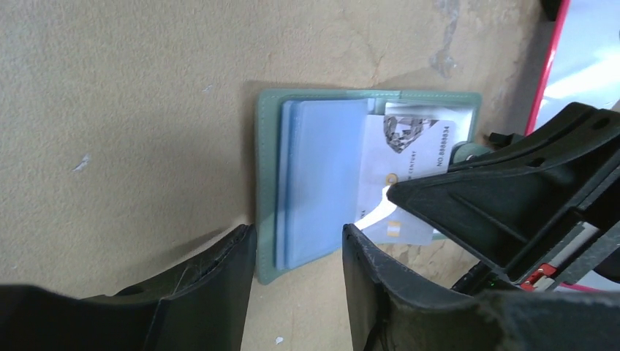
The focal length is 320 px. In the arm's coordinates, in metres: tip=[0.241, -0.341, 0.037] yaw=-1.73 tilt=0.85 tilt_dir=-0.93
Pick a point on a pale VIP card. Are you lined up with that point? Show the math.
Pale VIP card: pixel (407, 142)
Going straight down, the gripper lands at: (273, 217)
Error right in the picture ~ 0.081 m
Error up in the picture ~ 0.035 m
Picture right, in the arm's axes = (cos(yaw), sin(yaw)) = (cos(-1.73), sin(-1.73)) = (-0.159, -0.987)
Picture up, in the arm's axes = (-sin(yaw), cos(yaw)) = (0.987, -0.159)
Move = error right * picture right + error up * picture up = 0.081 * (-0.159, -0.987) + 0.035 * (0.987, -0.159) = (0.022, -0.086) m
Goal = tip + move = (0.241, -0.341) + (0.022, -0.086) = (0.263, -0.427) m
Distance to move = sqrt(0.022**2 + (-0.086)**2) = 0.089 m
Lined up (within 0.02 m)? 0.089 >= 0.02, so no
